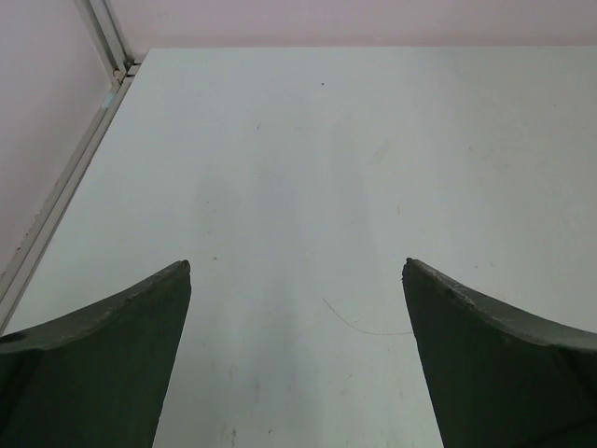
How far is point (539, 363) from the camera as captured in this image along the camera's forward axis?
0.07 metres

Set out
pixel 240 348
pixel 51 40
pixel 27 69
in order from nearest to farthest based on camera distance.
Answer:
1. pixel 240 348
2. pixel 27 69
3. pixel 51 40

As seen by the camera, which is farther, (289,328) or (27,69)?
(27,69)

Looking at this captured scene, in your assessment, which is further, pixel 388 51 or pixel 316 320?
pixel 388 51

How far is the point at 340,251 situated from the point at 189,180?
16.0 cm

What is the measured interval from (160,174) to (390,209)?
0.22 meters

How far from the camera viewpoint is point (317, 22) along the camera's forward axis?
18.59 inches

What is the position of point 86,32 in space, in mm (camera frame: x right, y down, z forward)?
(-267, -241, 447)

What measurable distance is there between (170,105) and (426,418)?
39.4cm

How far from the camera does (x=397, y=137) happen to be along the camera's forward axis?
37.8 cm

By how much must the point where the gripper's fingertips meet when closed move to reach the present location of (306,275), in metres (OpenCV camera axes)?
(0.006, 0.020, 0.133)

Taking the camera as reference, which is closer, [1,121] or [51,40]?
[1,121]

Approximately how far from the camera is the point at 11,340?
75mm

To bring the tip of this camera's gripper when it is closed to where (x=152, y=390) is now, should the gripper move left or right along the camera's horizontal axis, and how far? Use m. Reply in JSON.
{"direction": "left", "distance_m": 0.044}

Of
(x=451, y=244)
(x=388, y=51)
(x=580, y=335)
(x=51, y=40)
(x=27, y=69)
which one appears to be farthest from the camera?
(x=388, y=51)

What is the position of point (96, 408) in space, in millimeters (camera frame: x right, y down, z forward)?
(-47, 41, 82)

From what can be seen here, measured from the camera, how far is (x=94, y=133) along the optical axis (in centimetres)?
40.3

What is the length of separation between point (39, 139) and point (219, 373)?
1.042 ft

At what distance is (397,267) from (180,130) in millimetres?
268

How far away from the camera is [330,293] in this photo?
0.27 meters

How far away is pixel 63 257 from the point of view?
0.965 feet

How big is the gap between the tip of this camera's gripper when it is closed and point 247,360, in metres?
0.12

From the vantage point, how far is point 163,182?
1.126ft

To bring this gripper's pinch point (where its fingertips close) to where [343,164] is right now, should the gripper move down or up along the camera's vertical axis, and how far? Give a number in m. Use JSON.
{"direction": "up", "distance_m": 0.078}

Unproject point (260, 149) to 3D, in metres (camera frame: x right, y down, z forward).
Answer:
(-0.041, -0.078, 0.369)

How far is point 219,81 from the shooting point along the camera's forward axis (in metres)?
0.45

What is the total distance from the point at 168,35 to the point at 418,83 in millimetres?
336
